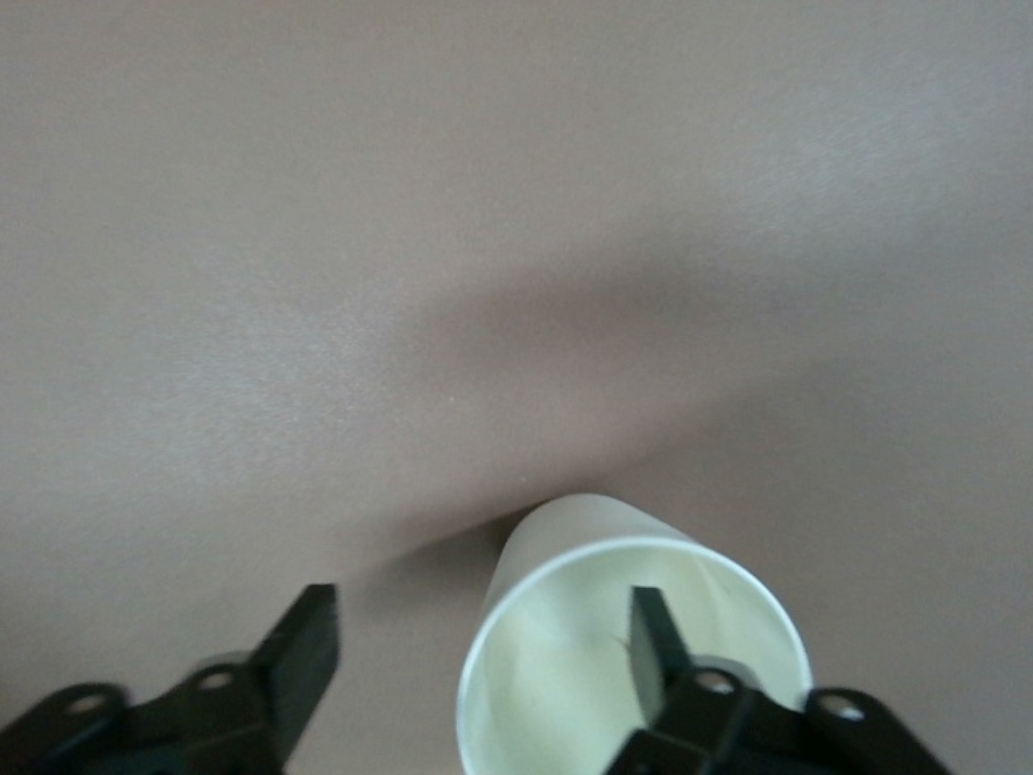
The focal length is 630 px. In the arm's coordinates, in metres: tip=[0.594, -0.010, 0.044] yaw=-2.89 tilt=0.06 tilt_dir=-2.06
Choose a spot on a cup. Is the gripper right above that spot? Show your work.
Cup: pixel (546, 706)
Going straight down, the gripper lands at: (482, 631)
Offset right in the image: about 0.018 m
Offset up in the image: about -0.030 m
Image right, in the arm's axes = (cos(yaw), sin(yaw)) = (cos(-2.89), sin(-2.89)) = (-0.969, -0.249)
Image up, in the arm's axes = (-sin(yaw), cos(yaw)) = (0.249, -0.969)
Move = offset right * image right + offset up * image up = 0.018 * (-0.969, -0.249) + (-0.030) * (0.249, -0.969) = (-0.025, 0.025) m
Goal = tip + move = (0.594, -0.010) + (-0.025, 0.025) = (0.569, 0.015) m
Distance to move = sqrt((-0.025)^2 + 0.025^2) = 0.035 m
Lined up (within 0.02 m)? 0.035 >= 0.02, so no
